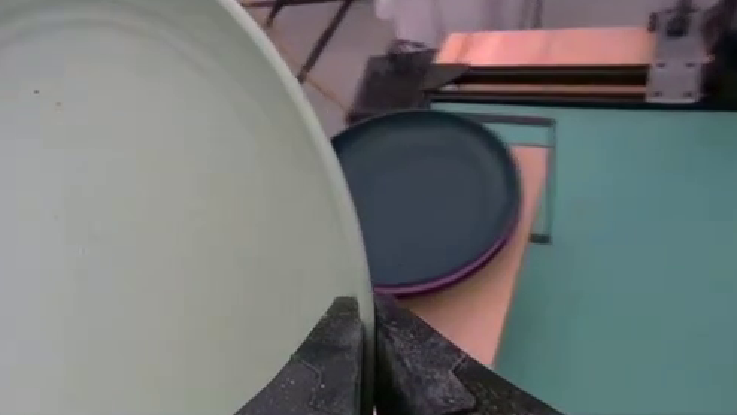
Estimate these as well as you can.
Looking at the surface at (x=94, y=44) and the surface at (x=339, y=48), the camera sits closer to the surface at (x=94, y=44).
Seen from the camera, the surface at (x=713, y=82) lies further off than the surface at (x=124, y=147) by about 46 cm.
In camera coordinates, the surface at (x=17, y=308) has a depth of 14 cm.
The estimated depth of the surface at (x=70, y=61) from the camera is 13 cm.
